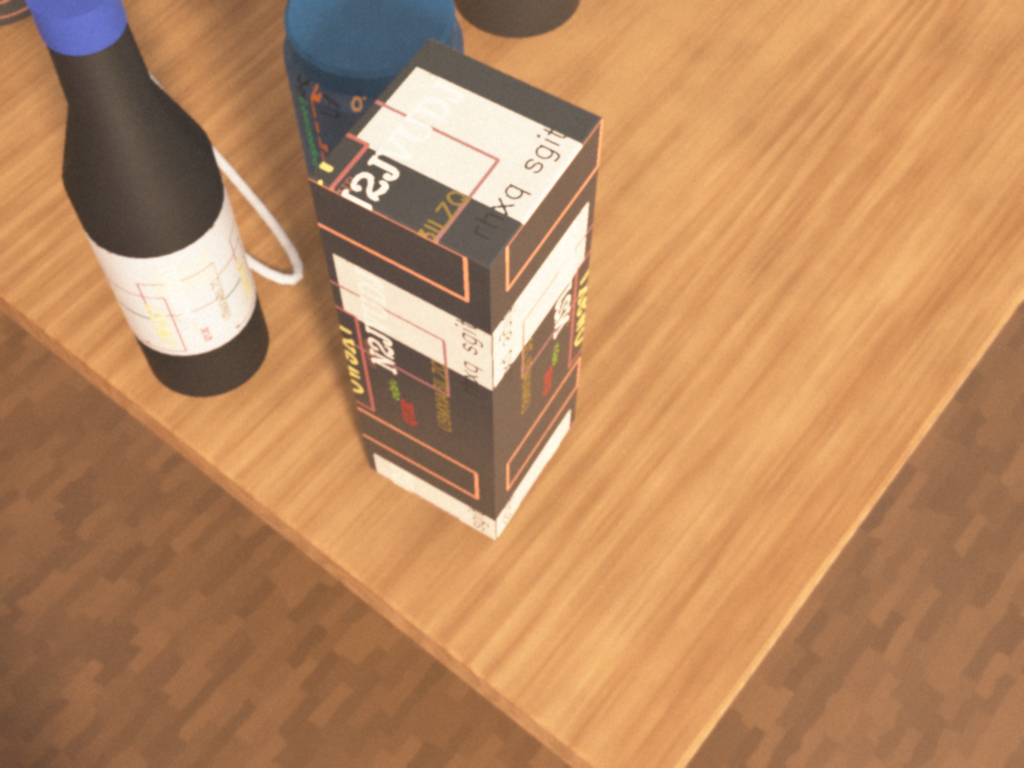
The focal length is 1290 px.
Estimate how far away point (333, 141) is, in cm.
55.5
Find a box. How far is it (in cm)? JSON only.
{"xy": [462, 277], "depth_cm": 40.9}
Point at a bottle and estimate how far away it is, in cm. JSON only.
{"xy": [152, 205], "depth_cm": 49.6}
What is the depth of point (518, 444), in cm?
53.5
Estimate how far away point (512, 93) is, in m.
0.430
